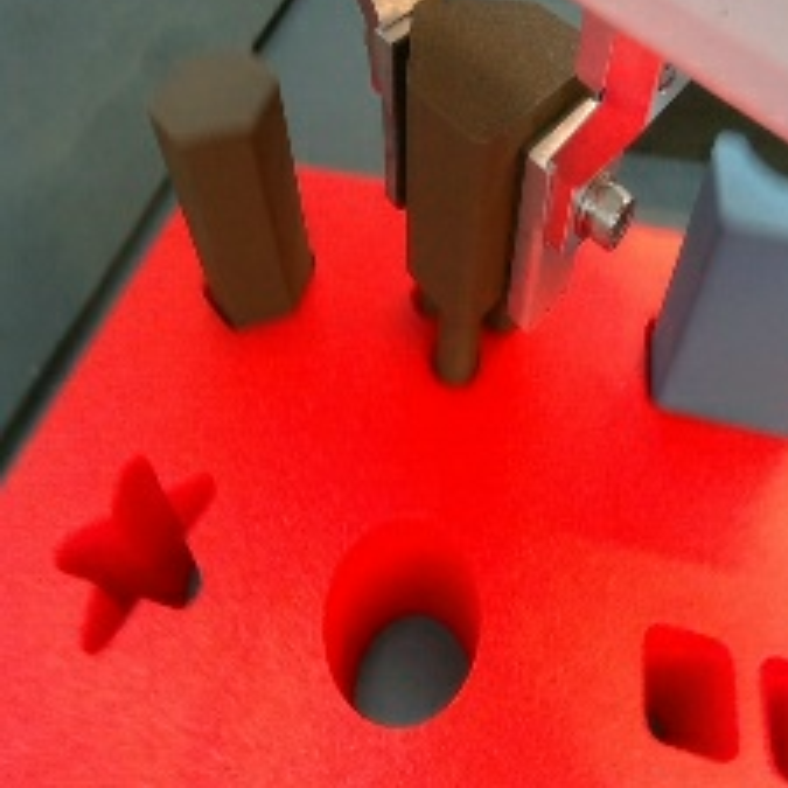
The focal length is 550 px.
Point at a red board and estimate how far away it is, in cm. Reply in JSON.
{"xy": [250, 646], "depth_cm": 12.1}
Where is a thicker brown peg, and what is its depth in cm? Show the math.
Position in the image: (236, 190)
Edge pixels: (180, 198), (297, 175)
Size in pixels = sqrt((297 - 180)^2 + (198 - 175)^2) = 119 px
Real size: about 3.1 cm
Distance = focal length * real size / size in pixels = 550 * 3.1 / 119 = 14.3 cm
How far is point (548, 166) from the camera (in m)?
0.109
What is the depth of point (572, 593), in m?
0.126
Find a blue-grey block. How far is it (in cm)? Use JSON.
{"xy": [765, 278], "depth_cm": 11.9}
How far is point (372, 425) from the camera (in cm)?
14.9
